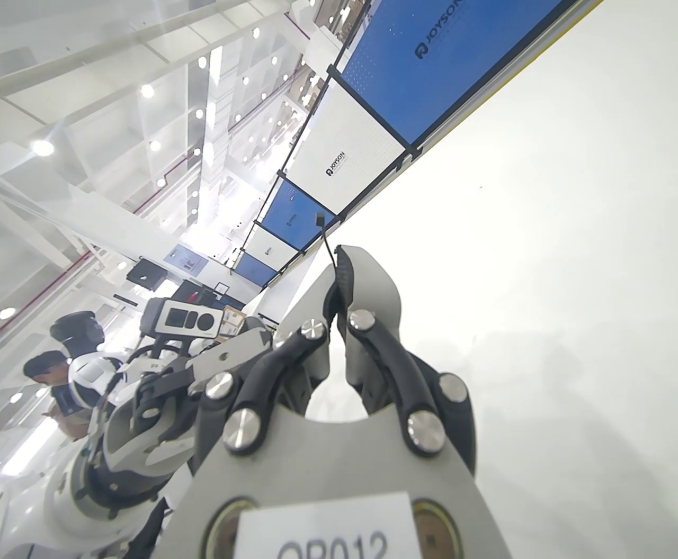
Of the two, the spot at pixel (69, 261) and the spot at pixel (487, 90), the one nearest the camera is the spot at pixel (487, 90).
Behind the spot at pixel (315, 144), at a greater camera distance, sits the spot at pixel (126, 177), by 3.59 m.
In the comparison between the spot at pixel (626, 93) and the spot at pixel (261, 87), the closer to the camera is the spot at pixel (626, 93).
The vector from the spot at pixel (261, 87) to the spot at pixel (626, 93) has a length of 9.70 m.
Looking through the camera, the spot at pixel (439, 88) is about 1.94 m away.
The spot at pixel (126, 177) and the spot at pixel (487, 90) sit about 8.19 m from each other.
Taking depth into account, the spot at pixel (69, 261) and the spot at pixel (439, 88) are 8.76 m apart.
